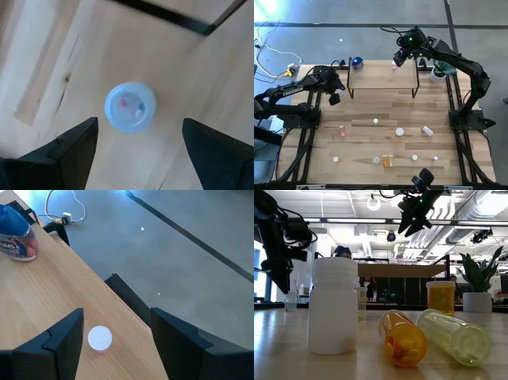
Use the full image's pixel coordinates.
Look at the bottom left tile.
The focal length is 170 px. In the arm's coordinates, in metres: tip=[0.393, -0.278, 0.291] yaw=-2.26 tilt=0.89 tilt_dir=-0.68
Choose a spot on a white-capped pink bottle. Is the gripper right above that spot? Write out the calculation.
White-capped pink bottle: at (100, 339)
Spot straight below the gripper: (112, 352)
Offset right in the picture ≈ -0.014 m
Offset up in the picture ≈ 0.004 m
Picture right, in the arm's axes = (cos(yaw), sin(yaw)) = (cos(-2.26), sin(-2.26)) = (-0.636, -0.772)
Picture up, in the arm's axes = (-sin(yaw), cos(yaw)) = (0.772, -0.636)
Move = offset right × picture right + offset up × picture up = -0.014 × (-0.636, -0.772) + 0.004 × (0.772, -0.636) = (0.012, 0.008) m
New position = tip + move = (0.393, -0.278) + (0.012, 0.008) = (0.405, -0.270) m
Distance to move = √(0.012² + 0.008²) = 0.014 m
Lined up (within 0.02 m)? 0.014 < 0.02, so yes
